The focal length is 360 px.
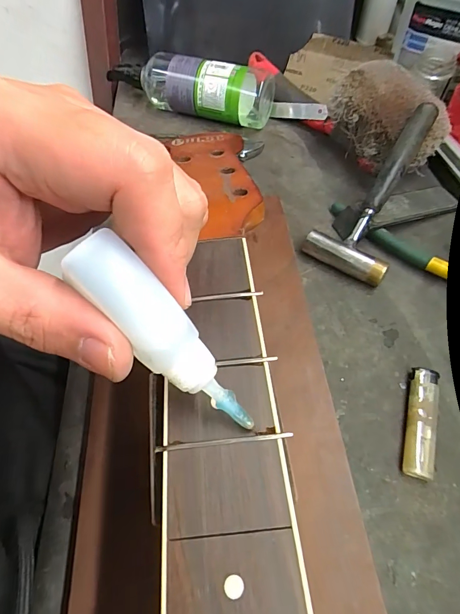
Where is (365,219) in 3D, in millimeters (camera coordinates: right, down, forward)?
(126, -81, 333)

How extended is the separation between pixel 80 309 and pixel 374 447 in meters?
0.23

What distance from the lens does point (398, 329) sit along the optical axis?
1.015 feet

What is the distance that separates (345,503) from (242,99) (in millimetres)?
440

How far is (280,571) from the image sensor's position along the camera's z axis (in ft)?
0.39

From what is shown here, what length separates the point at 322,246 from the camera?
1.100 feet

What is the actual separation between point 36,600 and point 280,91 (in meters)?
0.54

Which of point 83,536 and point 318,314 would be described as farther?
point 318,314

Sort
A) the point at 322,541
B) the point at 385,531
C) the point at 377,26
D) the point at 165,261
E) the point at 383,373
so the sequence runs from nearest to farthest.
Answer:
the point at 165,261
the point at 322,541
the point at 385,531
the point at 383,373
the point at 377,26

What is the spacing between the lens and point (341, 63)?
19.47 inches

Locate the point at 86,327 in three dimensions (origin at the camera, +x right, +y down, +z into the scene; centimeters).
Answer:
(-4.4, 0.6, 11.0)

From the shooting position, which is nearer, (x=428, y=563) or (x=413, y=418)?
(x=428, y=563)

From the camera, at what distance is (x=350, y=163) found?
0.42 meters

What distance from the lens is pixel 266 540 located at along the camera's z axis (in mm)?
122

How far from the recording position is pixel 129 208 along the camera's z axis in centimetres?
10.3

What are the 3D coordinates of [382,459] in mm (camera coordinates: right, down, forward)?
(108, 108, 254)

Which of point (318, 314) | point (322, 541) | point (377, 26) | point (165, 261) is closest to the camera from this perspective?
point (165, 261)

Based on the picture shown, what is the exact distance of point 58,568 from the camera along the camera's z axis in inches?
8.94

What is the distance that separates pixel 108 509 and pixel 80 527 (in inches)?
0.71

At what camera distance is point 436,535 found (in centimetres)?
22.9

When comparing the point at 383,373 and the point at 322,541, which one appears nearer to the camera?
the point at 322,541

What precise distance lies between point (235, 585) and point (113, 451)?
5.61 inches

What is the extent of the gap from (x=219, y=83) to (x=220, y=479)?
1.459 feet
